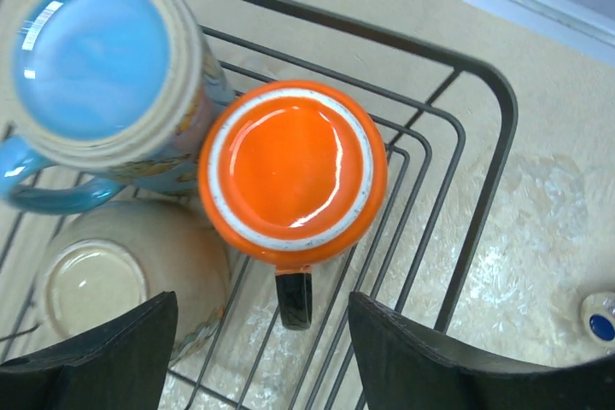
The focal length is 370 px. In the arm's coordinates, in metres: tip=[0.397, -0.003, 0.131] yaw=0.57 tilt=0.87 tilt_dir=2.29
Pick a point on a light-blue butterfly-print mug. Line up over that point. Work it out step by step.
Light-blue butterfly-print mug: at (118, 96)
Where the gripper would land: (291, 281)
Error right in the picture ≈ -0.051 m
Error up in the picture ≈ 0.079 m
Picture right, in the arm's axes = (cos(yaw), sin(yaw)) = (cos(0.57), sin(0.57)) = (0.842, 0.540)
Picture up, in the arm's axes = (-sin(yaw), cos(yaw)) = (-0.540, 0.842)
Move = error right × picture right + error up × picture up = -0.051 × (0.842, 0.540) + 0.079 × (-0.540, 0.842) = (-0.086, 0.039) m
Goal = tip + move = (0.397, -0.003) + (-0.086, 0.039) = (0.311, 0.036) m
Length of the move = √((-0.086)² + 0.039²) = 0.094 m
Lined up before the move (within 0.02 m)? 0.094 ≥ 0.02, so no
